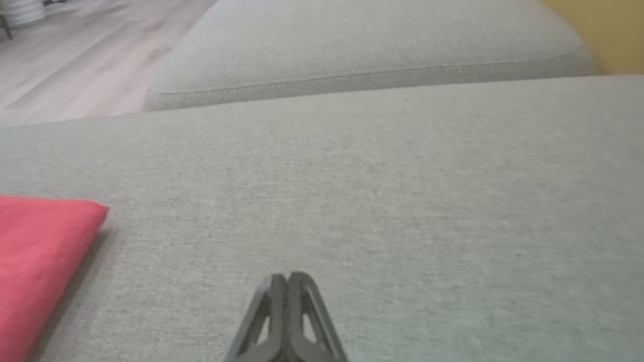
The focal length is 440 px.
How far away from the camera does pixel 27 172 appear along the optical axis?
0.932 ft

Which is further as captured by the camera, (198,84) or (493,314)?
(198,84)

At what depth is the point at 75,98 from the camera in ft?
5.236

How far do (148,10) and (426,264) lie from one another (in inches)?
120.37

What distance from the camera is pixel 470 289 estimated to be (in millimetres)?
170

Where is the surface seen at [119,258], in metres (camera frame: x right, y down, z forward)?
(-0.095, 0.036, 0.197)

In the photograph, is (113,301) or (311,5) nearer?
(113,301)

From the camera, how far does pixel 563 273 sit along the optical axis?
0.175m

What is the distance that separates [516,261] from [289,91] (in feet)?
1.290

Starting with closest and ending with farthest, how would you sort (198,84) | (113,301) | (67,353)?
(67,353) → (113,301) → (198,84)

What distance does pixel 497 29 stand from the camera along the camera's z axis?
1.823 ft

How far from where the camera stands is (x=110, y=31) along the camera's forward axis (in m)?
2.430

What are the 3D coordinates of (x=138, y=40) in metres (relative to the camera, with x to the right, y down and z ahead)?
(-0.887, -0.674, 2.190)

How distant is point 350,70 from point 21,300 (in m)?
0.436

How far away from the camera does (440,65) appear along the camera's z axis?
519mm

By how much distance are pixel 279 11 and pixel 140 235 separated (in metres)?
0.528

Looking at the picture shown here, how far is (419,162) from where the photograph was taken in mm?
251

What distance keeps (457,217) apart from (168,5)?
3019 millimetres

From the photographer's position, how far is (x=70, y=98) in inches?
63.10

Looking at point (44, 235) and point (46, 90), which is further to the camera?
point (46, 90)

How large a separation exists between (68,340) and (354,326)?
11.2cm

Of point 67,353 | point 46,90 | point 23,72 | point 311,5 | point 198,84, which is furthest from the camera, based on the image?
point 23,72

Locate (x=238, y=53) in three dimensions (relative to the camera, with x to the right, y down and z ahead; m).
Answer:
(-0.105, -0.156, 0.573)
